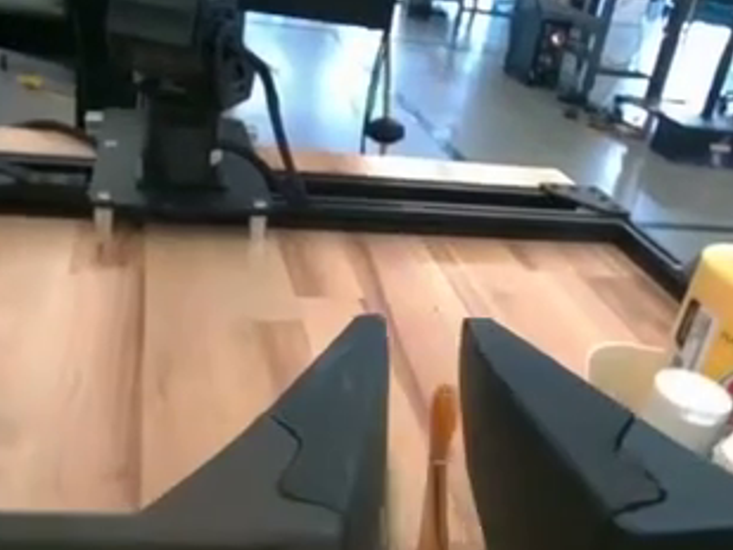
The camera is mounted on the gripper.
Compute the depth of the spot at (226, 394) in camera coordinates.
(A) 39.1 cm
(B) 21.2 cm
(A) 39.1 cm
Compute the depth of the spot at (409, 81) in camera coordinates.
(A) 473.1 cm
(B) 301.9 cm
(A) 473.1 cm
Compute the depth of the spot at (164, 278) in camera coordinates.
(A) 12.5 cm
(B) 95.2 cm
(C) 24.5 cm
(D) 48.3 cm
(D) 48.3 cm
Compute the depth of the spot at (247, 162) in camera coordinates.
(A) 116.7 cm
(B) 59.7 cm
(B) 59.7 cm
Compute the depth of the spot at (79, 325) in camera coordinates.
(A) 42.3 cm
(B) 160.5 cm
(C) 82.4 cm
(D) 312.6 cm
(A) 42.3 cm
Compute the depth of the spot at (105, 252) in camera coordinates.
(A) 50.2 cm
(B) 15.2 cm
(C) 27.6 cm
(D) 91.3 cm
(A) 50.2 cm
Camera distance of the spot at (651, 124)?
(A) 432.8 cm
(B) 201.2 cm
(A) 432.8 cm
